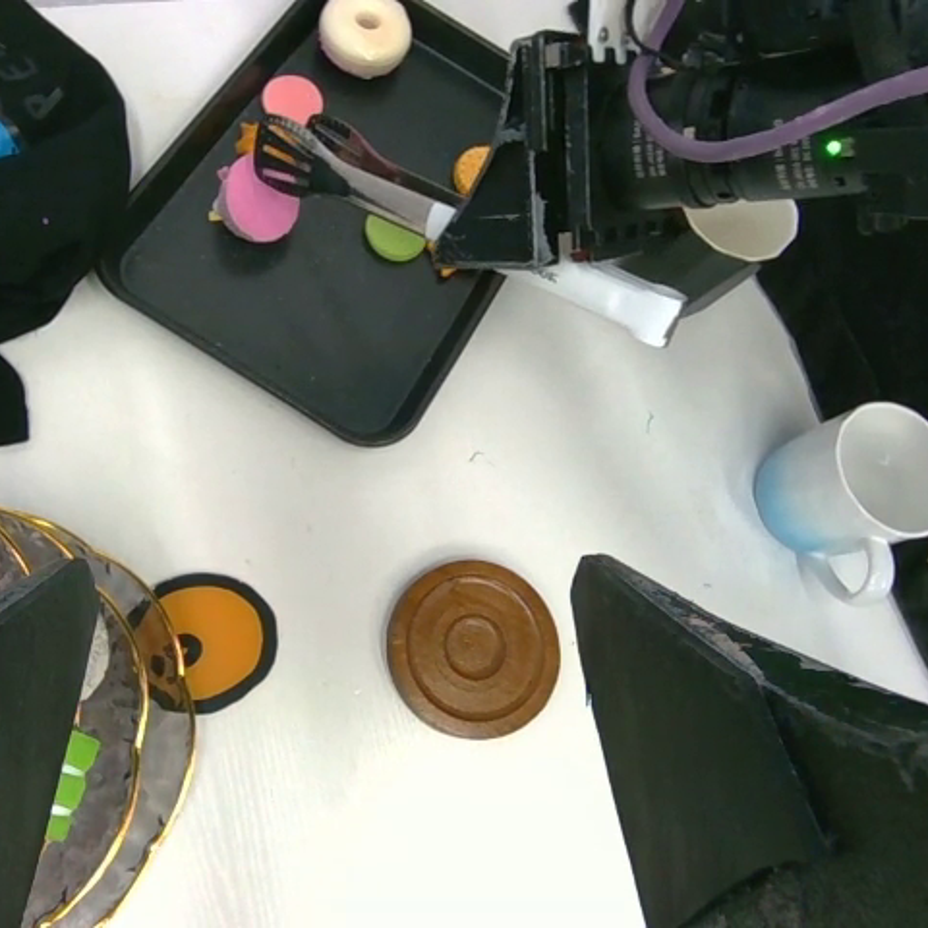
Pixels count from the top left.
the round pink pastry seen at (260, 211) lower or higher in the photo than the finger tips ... higher
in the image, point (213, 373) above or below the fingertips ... above
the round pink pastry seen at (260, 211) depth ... 54.5 cm
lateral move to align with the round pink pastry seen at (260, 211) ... left 5.1 cm
